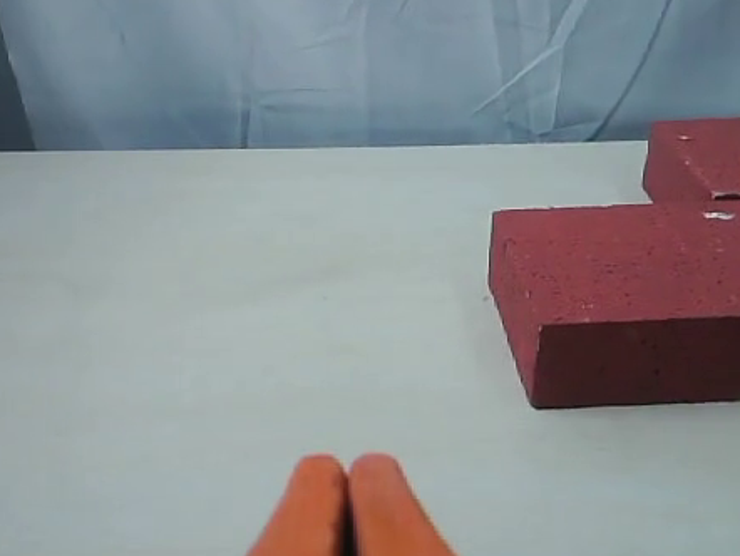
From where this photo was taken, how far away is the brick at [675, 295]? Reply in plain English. The camera sees the brick at [675, 295] at a depth of 39.0 cm.
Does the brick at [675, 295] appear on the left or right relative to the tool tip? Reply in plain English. To grasp the brick at [675, 295], the jaws have to slide right.
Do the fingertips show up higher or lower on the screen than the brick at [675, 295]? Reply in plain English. The fingertips are lower in the image.
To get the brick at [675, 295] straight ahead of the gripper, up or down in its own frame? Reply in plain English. To aim directly at the brick at [675, 295], the end effector must shift, in its own frame, down.
